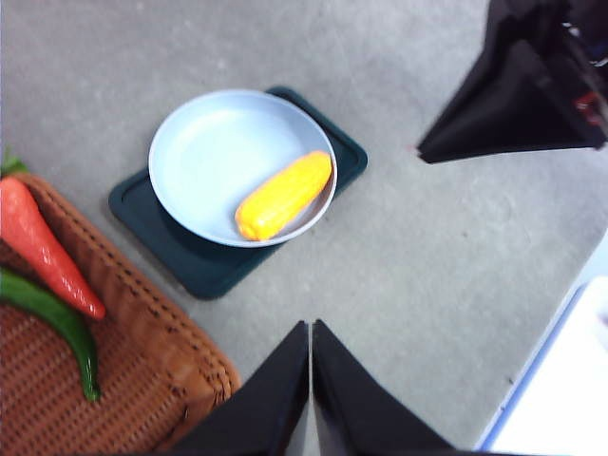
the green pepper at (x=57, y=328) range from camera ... 14.4 inches
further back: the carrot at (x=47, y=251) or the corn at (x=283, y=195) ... The corn
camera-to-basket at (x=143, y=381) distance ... 14.8 inches
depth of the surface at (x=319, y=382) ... 3.9 inches
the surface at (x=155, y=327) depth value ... 14.1 inches
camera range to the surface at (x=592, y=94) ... 7.7 inches
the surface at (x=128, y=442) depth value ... 13.9 inches
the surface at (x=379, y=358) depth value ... 17.0 inches
